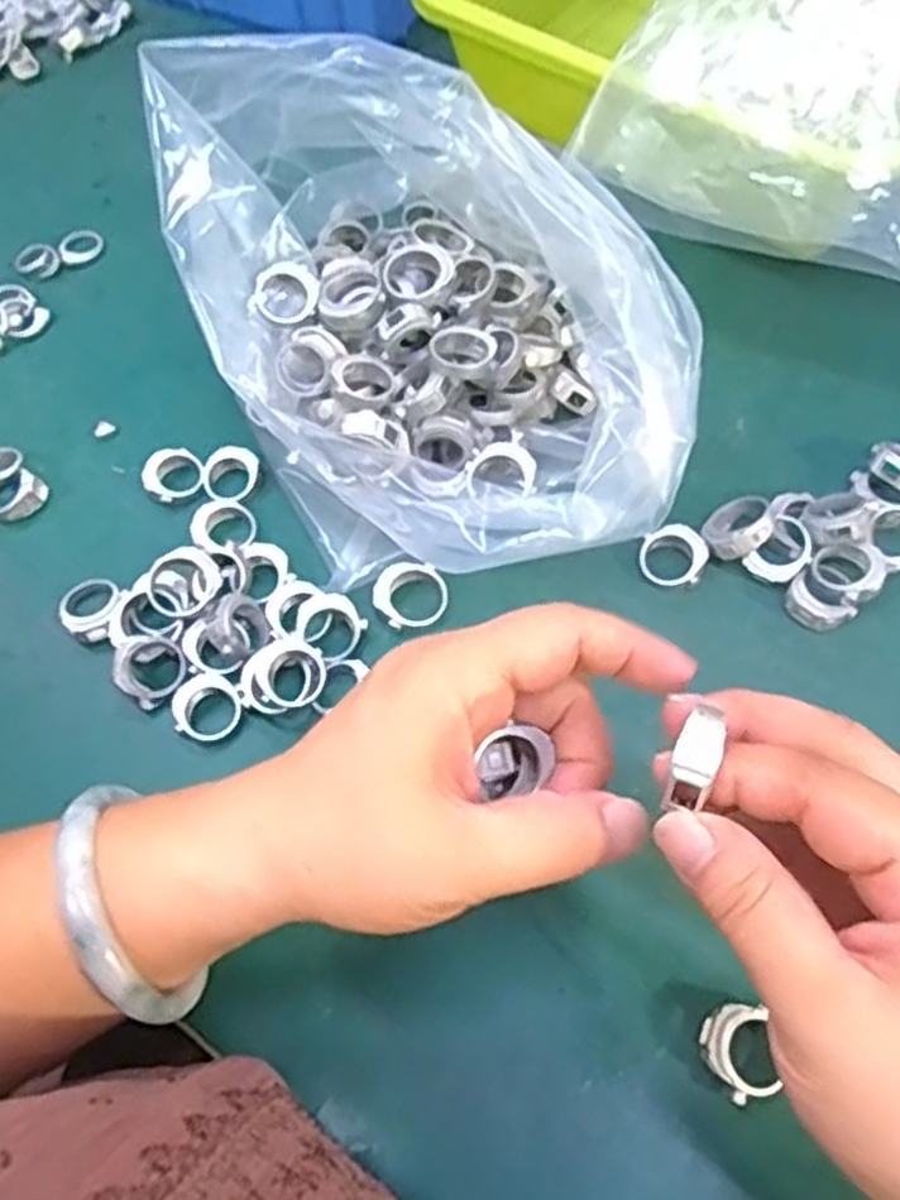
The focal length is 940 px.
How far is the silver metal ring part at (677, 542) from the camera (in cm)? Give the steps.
Edges: (637, 555), (710, 555)
True size ≈ 2.9 cm
Apparent size = 710 − 637 = 73 px
Depth = focal length × true size / apparent size = 940 × 2.9 / 73 = 37.3 cm
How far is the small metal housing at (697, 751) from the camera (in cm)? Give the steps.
Edges: (706, 704), (670, 810)
True size ≈ 2.7 cm
Apparent size = √((706 − 670)² + (810 − 704)²) = 112 px
Depth = focal length × true size / apparent size = 940 × 2.7 / 112 = 22.7 cm
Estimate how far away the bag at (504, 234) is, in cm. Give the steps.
Edges: (192, 307), (697, 311)
True size ≈ 19.8 cm
Apparent size = √((697 − 192)² + (311 − 307)²) = 505 px
Depth = focal length × true size / apparent size = 940 × 19.8 / 505 = 36.9 cm
